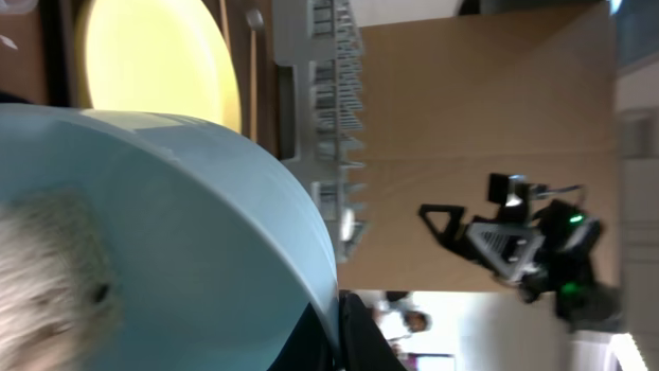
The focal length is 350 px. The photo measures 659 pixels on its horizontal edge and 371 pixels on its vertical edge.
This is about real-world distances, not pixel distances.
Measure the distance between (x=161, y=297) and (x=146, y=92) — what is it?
0.600 ft

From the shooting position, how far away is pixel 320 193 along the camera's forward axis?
0.54 metres

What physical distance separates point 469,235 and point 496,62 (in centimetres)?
75.7

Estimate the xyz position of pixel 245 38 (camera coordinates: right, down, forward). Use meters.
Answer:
(-0.106, -0.185, 0.435)

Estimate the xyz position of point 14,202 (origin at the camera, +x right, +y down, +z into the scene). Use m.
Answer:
(-0.098, 0.005, 0.107)

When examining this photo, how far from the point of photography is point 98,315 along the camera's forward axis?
12.6 cm

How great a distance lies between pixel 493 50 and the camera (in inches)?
37.33

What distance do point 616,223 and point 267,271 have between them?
3.609 feet

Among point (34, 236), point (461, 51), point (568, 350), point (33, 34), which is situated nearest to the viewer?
point (34, 236)

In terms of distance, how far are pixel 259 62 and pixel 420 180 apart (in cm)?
67.8

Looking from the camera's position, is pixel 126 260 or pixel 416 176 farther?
pixel 416 176

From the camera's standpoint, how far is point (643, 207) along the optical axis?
2624 mm

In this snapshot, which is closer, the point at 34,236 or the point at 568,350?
the point at 34,236

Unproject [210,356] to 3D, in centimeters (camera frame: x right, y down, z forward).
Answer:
(-4.6, 6.6, 13.2)

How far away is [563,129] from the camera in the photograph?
0.93 metres

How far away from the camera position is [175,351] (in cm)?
13.3

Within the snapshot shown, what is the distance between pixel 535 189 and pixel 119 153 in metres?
0.50

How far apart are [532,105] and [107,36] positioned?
100.8 cm

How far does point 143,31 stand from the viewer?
257mm

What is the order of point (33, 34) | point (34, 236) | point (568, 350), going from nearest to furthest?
1. point (34, 236)
2. point (33, 34)
3. point (568, 350)

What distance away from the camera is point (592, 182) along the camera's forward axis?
0.92 metres

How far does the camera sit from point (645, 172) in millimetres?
2566
